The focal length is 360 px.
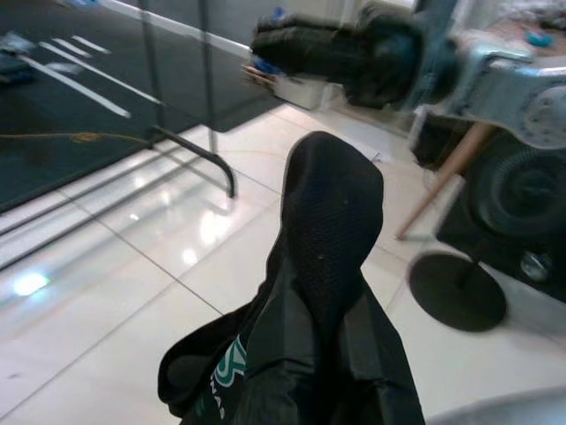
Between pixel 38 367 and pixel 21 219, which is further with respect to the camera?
pixel 21 219

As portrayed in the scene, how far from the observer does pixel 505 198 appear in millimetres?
896

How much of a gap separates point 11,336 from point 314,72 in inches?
38.19

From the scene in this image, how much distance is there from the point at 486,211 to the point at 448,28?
812 millimetres

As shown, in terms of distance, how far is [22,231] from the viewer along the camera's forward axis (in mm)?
1051

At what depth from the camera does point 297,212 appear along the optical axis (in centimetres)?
8.3

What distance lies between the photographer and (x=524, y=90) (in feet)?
0.819

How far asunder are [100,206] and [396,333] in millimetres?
1266

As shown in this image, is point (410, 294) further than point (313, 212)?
Yes

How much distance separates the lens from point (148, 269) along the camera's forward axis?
101.5 cm

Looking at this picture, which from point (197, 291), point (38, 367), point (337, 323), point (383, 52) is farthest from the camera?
point (197, 291)

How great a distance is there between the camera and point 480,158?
3.059ft

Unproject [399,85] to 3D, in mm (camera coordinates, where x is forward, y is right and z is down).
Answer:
(242, 76, -86)

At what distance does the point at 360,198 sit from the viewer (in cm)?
8.6

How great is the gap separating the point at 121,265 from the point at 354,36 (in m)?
0.974

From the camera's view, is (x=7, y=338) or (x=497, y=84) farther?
(x=7, y=338)

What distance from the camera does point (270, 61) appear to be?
0.788ft

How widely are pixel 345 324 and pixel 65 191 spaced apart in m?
1.361

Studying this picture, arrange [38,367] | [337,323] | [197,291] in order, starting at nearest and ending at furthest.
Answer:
[337,323] → [38,367] → [197,291]

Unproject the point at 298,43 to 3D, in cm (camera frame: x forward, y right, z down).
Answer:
(22.5, 0.7, -10.6)

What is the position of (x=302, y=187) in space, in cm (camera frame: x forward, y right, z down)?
(8.8, 0.4, -0.6)

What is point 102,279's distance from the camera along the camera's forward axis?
973 mm

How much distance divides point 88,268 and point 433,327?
983 mm
